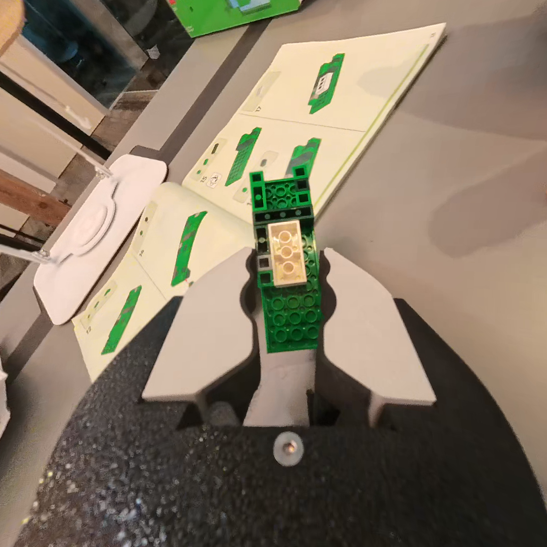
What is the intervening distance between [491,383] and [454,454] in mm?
78

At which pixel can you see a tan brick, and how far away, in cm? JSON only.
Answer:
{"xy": [287, 254], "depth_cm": 13.1}

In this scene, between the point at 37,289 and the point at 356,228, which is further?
the point at 37,289

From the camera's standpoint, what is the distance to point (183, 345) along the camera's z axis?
0.252 feet

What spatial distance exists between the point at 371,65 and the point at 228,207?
169 mm

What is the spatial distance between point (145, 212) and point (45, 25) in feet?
12.72

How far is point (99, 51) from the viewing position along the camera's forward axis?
2.92m

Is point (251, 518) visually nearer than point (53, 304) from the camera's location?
Yes

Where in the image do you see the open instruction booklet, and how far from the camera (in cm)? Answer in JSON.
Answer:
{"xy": [354, 95], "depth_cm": 20.5}

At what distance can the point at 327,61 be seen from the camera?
241 millimetres

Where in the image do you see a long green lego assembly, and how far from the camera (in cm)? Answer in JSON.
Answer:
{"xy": [289, 314], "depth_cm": 13.1}

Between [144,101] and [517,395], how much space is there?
3.30 meters

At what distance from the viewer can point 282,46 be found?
28.7 cm

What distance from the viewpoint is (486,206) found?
5.09 inches

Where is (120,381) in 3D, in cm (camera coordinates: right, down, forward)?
(-3.8, 2.7, 6.8)

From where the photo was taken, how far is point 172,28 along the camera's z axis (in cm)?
240.0

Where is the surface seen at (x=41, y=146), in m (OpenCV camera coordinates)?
(-2.412, -1.337, 2.804)

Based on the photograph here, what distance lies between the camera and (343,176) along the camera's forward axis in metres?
0.18

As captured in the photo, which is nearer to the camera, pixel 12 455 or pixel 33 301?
pixel 12 455

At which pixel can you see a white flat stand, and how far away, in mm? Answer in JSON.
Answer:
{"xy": [101, 227], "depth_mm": 330}

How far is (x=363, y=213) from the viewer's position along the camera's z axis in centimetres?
16.5
